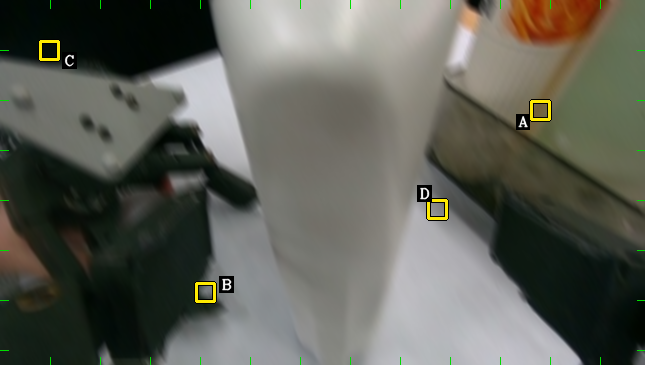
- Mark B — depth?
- 218 mm
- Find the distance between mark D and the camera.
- 250 mm
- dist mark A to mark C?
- 536 mm
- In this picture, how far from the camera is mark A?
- 190 mm
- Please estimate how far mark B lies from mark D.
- 176 mm
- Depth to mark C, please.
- 415 mm
